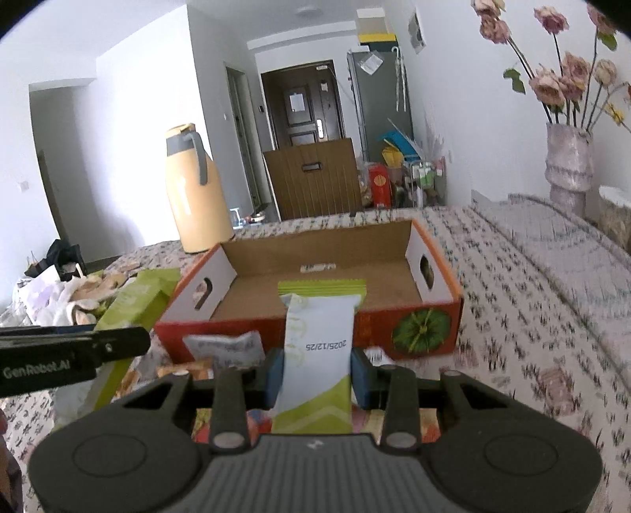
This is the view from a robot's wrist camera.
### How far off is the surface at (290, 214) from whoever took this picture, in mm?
About 1255 millimeters.

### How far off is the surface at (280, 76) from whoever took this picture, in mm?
About 3870 millimeters.

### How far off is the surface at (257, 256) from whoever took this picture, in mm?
About 488 millimeters.

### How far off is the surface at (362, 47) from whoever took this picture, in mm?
About 2246 millimeters.

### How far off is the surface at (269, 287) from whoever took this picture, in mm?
About 458 millimeters.

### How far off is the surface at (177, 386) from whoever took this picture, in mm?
About 77 millimeters.

